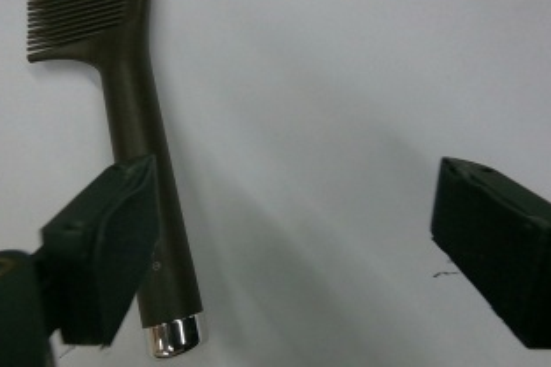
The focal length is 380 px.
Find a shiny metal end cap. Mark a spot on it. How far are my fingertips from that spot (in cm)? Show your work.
Where the fingertips would meet: pixel (292, 178), depth ≈ 11.2 cm
Shiny metal end cap: pixel (176, 336), depth ≈ 11.3 cm
Ahead = object depth - fingertip depth = 11.3 - 11.2 = 0.1 cm
Right of the fingertips ≈ -3.5 cm
Down from the fingertips ≈ 4.7 cm
Total distance = √(ahead² + right² + down²) = √(0.1² + (-3.5)² + 4.7²) = 5.9 cm
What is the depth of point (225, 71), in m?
0.153
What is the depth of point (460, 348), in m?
0.132
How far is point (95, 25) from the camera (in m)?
0.145
